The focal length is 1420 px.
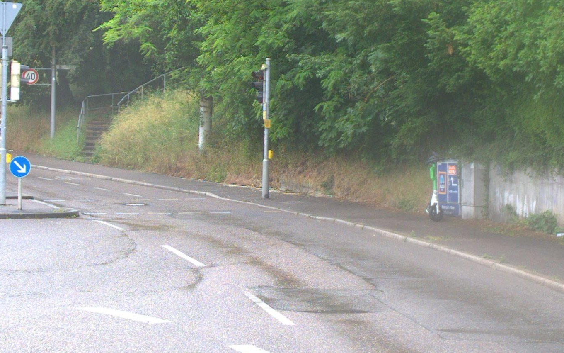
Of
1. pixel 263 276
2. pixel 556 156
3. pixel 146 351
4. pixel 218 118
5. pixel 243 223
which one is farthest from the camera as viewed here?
pixel 218 118

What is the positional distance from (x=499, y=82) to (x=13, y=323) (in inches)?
542

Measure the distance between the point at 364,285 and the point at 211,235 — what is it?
7.22m

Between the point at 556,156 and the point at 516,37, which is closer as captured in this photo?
the point at 516,37

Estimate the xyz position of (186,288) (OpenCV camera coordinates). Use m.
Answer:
(-1.09, 1.27, 16.18)

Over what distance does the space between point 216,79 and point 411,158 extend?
9.97 m

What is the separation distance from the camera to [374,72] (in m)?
33.2

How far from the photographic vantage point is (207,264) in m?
19.0

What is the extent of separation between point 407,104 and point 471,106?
524 centimetres

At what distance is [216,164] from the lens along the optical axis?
1615 inches

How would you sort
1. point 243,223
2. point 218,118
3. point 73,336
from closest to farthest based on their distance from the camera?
point 73,336 → point 243,223 → point 218,118

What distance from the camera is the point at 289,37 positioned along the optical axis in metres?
34.3

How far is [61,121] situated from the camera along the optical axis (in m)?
53.6

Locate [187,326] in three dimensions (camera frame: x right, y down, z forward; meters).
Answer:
(-0.85, 1.34, 12.77)

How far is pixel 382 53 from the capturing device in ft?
99.6

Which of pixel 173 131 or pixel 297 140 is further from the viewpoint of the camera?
pixel 173 131

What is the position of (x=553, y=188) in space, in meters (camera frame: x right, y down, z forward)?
(4.62, 0.20, 24.35)

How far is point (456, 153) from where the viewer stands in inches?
1214

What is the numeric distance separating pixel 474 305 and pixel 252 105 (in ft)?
76.6

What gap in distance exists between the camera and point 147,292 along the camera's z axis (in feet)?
51.3

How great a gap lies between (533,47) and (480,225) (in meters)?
4.65

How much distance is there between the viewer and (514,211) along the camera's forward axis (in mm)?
26089

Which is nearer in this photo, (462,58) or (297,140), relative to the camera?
(462,58)
